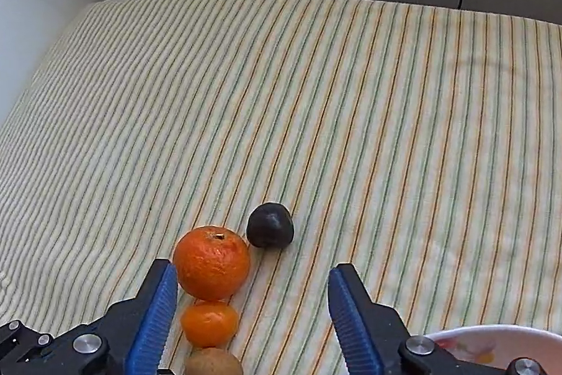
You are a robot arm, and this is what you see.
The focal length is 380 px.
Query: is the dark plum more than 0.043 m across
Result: no
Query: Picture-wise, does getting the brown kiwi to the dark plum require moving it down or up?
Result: up
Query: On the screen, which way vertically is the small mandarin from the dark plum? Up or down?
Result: down
